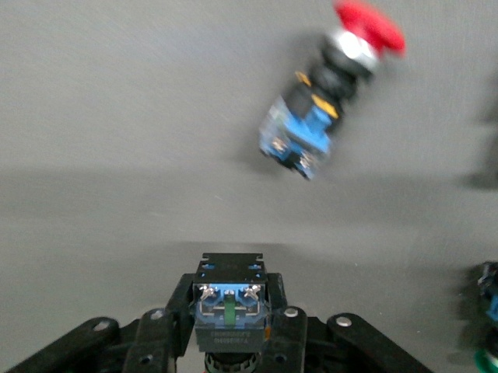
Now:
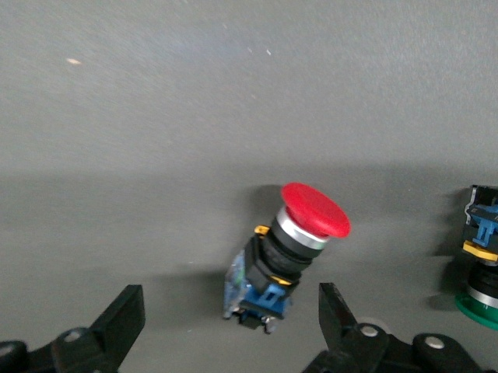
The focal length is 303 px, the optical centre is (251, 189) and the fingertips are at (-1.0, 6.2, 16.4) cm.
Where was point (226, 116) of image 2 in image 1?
out of view
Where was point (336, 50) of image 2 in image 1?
out of view
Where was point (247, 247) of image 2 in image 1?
[286, 89]
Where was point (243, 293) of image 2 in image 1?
[286, 122]
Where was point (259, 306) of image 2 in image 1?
[302, 139]
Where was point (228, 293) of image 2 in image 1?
[265, 137]
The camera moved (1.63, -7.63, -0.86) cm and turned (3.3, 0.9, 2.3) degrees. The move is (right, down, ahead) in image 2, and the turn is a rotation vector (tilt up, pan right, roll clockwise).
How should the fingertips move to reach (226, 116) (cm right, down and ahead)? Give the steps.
Same point in image 1: out of view, so can't triangulate
Depth by eye ≈ 16.9 cm
Right of the camera = (x - centre x) * depth / focal length = (226 - 251) * 16.9 / 303 = -1.4 cm
Down from the camera = (y - centre y) * depth / focal length = (116 - 189) * 16.9 / 303 = -4.1 cm
Offset = (right, down, depth) - fingertips = (-1.4, -4.1, 16.9) - (-1.0, 6.2, 16.4) = (-0.4, -10.3, 0.5) cm
Would closing now pinch that exact spot? no
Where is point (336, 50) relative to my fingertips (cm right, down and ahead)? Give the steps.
Same point in image 1: out of view, so can't triangulate
Depth by eye ≈ 16.2 cm
Right of the camera = (x - centre x) * depth / focal length = (336 - 251) * 16.2 / 303 = 4.5 cm
Down from the camera = (y - centre y) * depth / focal length = (50 - 189) * 16.2 / 303 = -7.4 cm
Offset = (right, down, depth) - fingertips = (4.5, -7.4, 16.2) - (-1.0, 6.2, 16.4) = (5.5, -13.6, -0.2) cm
Would closing now pinch that exact spot? no
